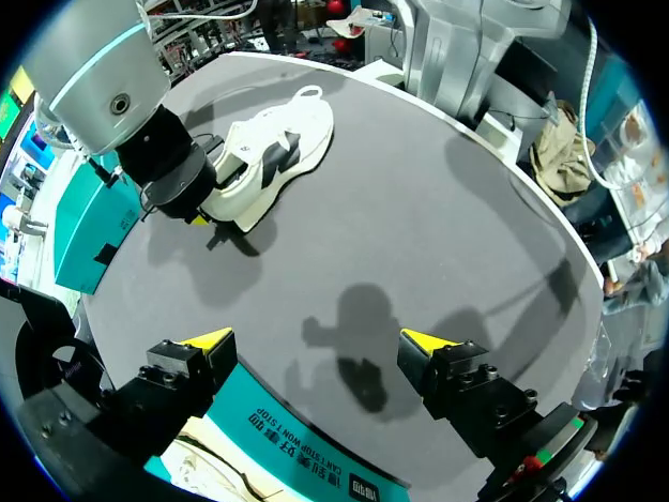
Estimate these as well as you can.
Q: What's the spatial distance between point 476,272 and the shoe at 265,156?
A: Approximately 365 millimetres
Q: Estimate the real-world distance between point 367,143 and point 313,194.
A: Approximately 150 millimetres
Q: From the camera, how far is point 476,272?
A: Approximately 307 millimetres
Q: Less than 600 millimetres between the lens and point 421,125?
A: Yep
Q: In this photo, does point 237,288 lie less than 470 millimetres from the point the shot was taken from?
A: Yep
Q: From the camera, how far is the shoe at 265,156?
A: Approximately 297 millimetres
